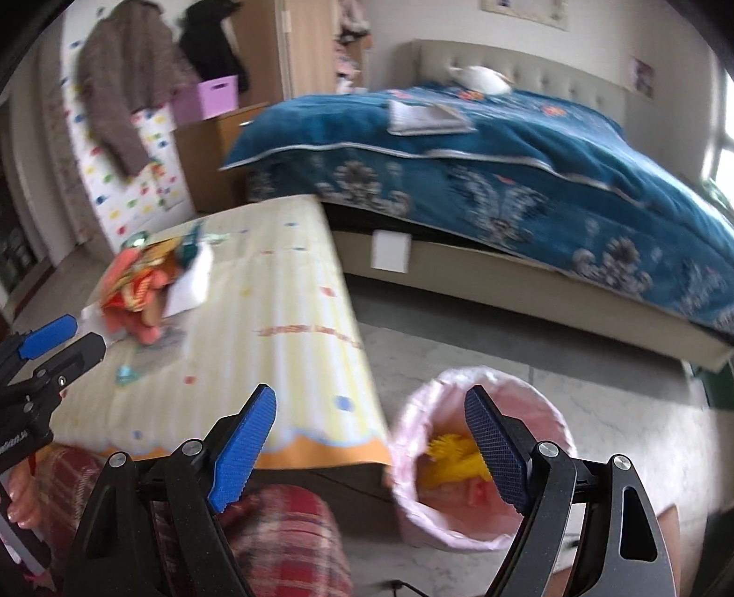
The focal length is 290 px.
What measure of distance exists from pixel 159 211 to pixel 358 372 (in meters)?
1.686

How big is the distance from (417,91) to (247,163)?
148.1cm

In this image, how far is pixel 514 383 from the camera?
379mm

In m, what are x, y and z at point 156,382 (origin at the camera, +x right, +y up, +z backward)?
(-0.214, -0.082, -0.227)

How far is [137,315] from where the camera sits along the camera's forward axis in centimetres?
25.1

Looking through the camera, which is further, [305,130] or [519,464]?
[305,130]

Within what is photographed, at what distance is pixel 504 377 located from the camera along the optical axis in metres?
0.386

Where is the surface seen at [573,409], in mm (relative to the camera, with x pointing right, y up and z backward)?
(552, -288, -582)

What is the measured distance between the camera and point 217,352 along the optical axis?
0.256m

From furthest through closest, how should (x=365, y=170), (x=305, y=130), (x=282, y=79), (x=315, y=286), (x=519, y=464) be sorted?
(x=282, y=79)
(x=365, y=170)
(x=305, y=130)
(x=315, y=286)
(x=519, y=464)

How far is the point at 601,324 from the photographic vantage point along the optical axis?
0.575 metres

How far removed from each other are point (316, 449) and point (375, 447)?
0.048 m

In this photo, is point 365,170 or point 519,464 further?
point 365,170

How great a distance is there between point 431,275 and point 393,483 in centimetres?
50.7

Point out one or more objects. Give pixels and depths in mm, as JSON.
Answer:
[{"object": "pink-lined bin", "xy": [413, 506], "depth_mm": 273}]

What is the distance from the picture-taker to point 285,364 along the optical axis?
24.6 centimetres

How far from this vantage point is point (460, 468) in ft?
1.289

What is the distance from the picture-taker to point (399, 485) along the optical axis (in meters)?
0.292
